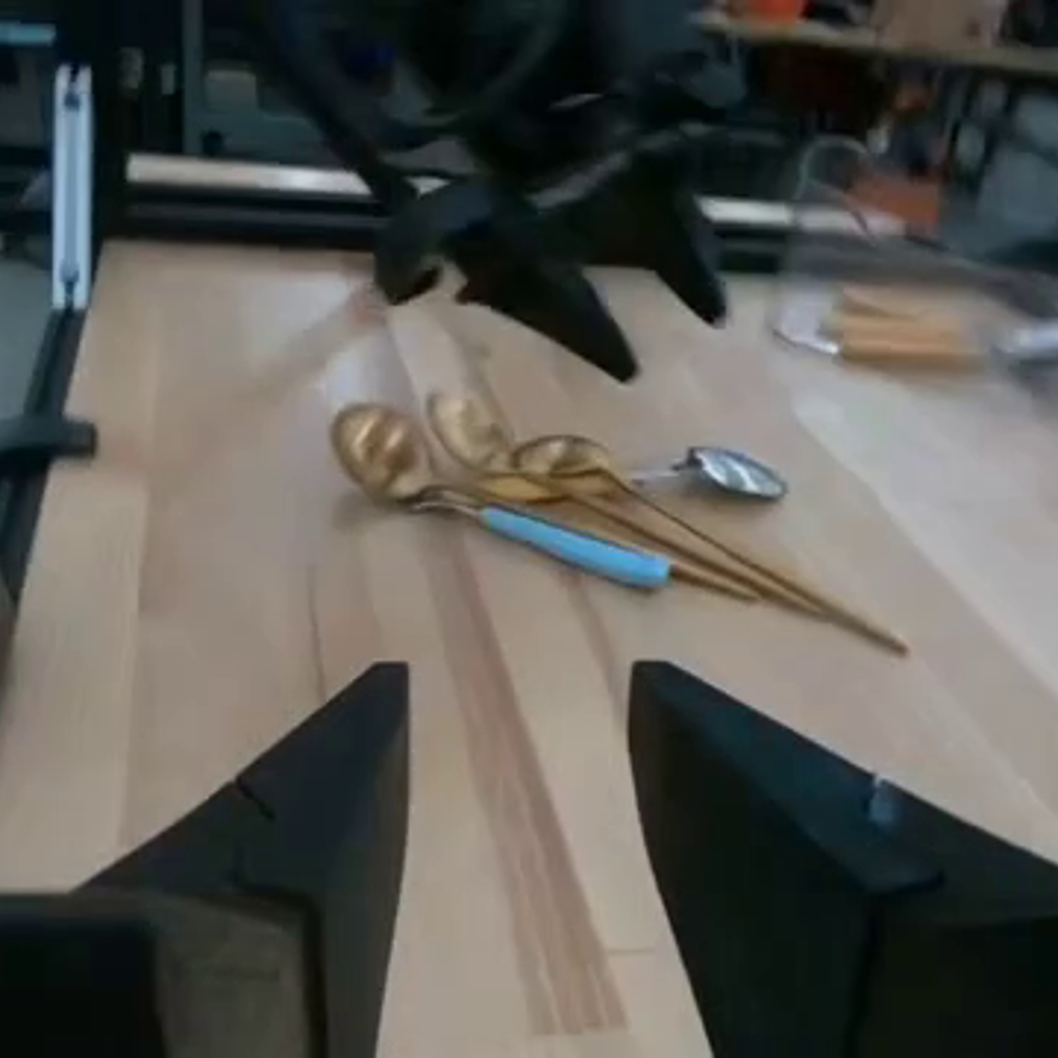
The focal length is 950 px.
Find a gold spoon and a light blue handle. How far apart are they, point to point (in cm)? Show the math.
Gold spoon: pixel (377, 439), depth ≈ 43.2 cm
Light blue handle: pixel (633, 568), depth ≈ 41.4 cm
Gap in the image plane ≈ 12.6 cm
Depth gap = 43.2 − 41.4 = 1.8 cm
Straight-line distance = √(gap in the image plane² + depth gap²) = √(12.6² + 1.8²) = 12.7 cm
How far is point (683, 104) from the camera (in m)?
0.379
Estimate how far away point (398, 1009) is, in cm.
25.5
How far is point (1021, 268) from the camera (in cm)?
80.2
